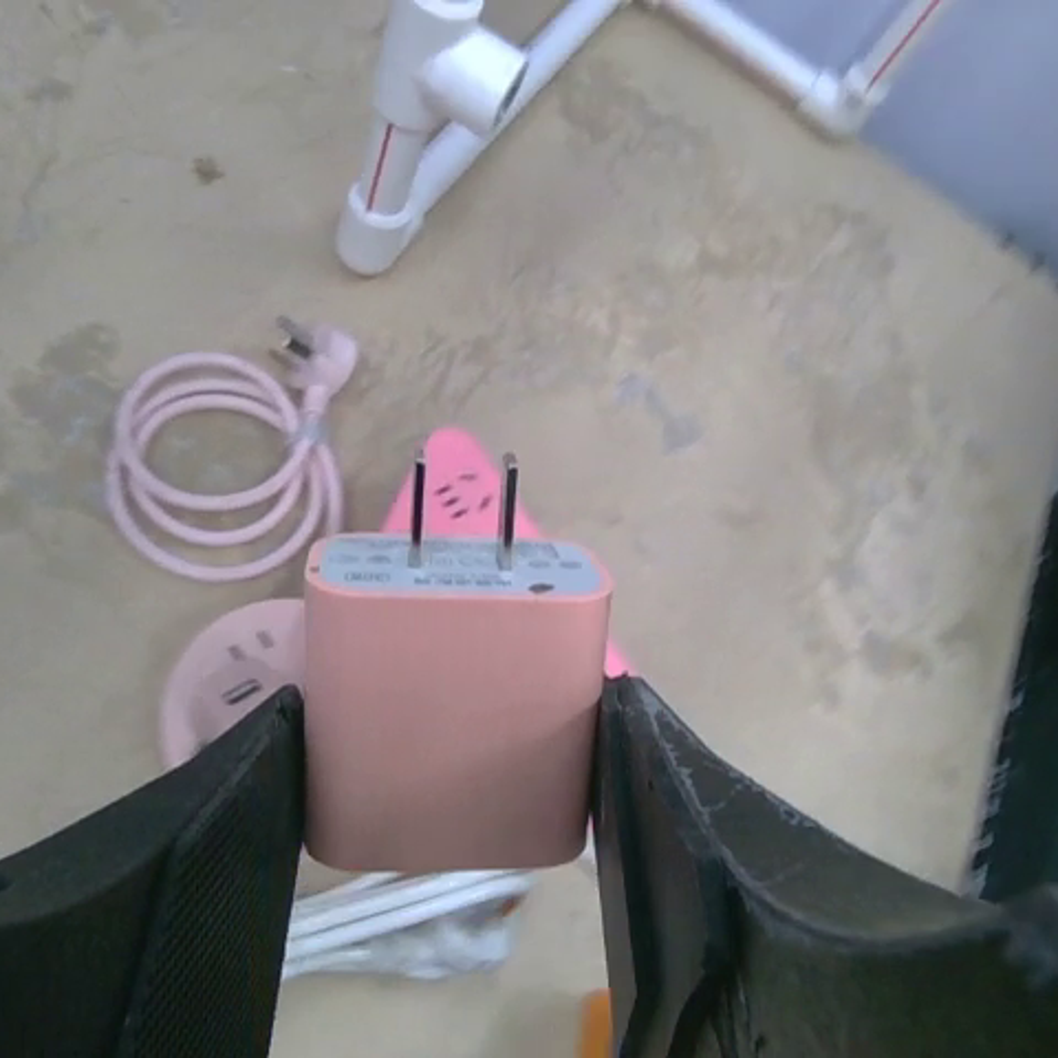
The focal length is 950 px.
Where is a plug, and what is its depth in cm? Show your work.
Position in the image: (452, 633)
Opposite edges: (307, 662), (600, 662)
Size in pixels = 600 − 307 = 293 px
Physical size ≈ 3.9 cm
Depth = focal length × physical size ÷ size in pixels = 950 × 3.9 ÷ 293 = 12.6 cm
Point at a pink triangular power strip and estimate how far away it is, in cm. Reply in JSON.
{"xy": [459, 468], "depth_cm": 42.4}
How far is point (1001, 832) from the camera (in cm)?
51.2
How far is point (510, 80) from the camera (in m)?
0.383
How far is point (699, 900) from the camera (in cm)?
7.9
